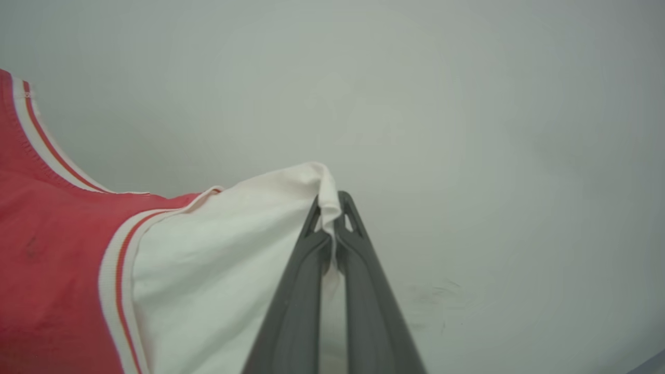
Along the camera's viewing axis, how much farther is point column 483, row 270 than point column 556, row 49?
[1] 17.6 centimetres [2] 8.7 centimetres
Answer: 1
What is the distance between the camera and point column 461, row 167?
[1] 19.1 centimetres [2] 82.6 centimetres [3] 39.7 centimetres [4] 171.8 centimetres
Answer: 3
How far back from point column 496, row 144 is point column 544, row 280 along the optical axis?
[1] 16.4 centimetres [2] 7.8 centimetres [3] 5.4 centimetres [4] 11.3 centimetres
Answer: 4
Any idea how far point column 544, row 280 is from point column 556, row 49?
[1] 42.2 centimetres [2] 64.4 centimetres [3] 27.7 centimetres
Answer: 1
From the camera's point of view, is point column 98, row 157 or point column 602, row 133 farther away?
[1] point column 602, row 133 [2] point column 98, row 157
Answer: 2
